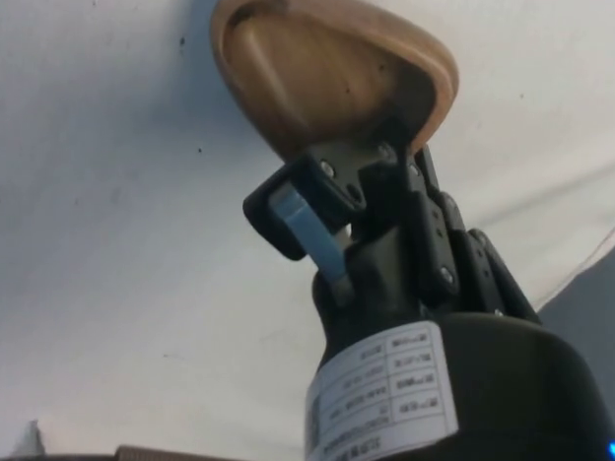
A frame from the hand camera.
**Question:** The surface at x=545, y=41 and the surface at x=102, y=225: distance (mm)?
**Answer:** 246 mm

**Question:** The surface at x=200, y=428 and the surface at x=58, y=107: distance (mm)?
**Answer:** 356 mm

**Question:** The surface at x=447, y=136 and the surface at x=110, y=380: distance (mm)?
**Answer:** 279 mm

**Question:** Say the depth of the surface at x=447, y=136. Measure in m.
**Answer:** 0.343 m

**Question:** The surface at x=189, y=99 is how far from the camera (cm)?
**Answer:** 26.8 cm

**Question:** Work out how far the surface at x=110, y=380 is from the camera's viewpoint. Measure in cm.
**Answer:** 41.8 cm

